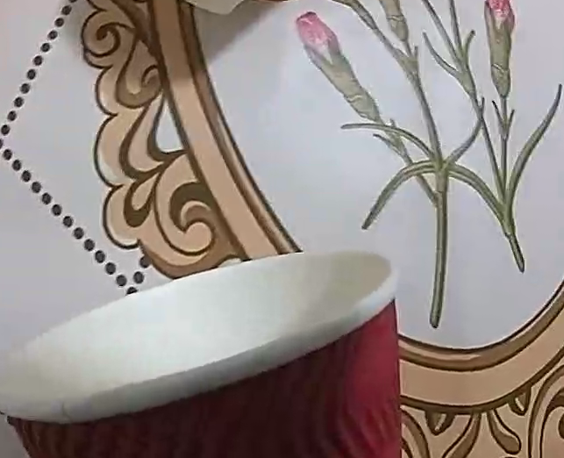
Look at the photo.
**Tell me the distance between the camera and point <370, 202>. Measure in millimetres.**
169

**Tell me the distance between the camera and point <112, 311>. Measure in millimetres.**
157

**Tell me the distance between the camera and point <542, 276>. Measure in millimetres.**
173

